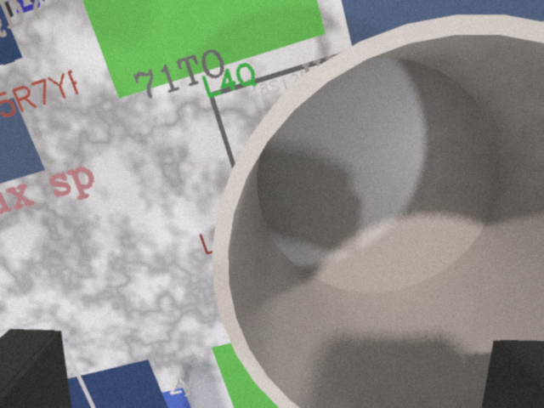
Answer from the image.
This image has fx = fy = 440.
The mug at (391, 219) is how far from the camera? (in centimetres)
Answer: 15.7 centimetres
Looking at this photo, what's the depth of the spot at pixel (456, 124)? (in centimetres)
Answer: 14.8 centimetres
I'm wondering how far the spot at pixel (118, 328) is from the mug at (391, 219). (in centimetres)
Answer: 11.5 centimetres
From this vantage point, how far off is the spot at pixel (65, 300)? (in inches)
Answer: 6.9 inches
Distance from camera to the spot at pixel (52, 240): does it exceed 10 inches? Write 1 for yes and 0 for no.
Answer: 0
